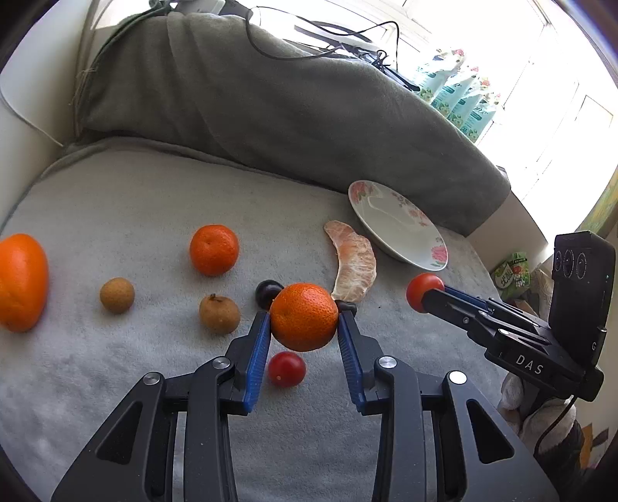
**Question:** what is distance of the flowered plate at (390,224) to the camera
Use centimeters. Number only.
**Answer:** 34.4

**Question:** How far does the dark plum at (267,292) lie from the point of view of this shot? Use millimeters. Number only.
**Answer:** 176

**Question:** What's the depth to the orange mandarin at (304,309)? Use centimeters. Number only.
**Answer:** 10.9

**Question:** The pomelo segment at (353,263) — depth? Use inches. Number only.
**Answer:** 9.1

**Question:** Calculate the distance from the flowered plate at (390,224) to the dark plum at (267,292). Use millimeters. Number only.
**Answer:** 244

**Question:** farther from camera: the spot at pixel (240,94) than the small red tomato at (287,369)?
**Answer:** yes

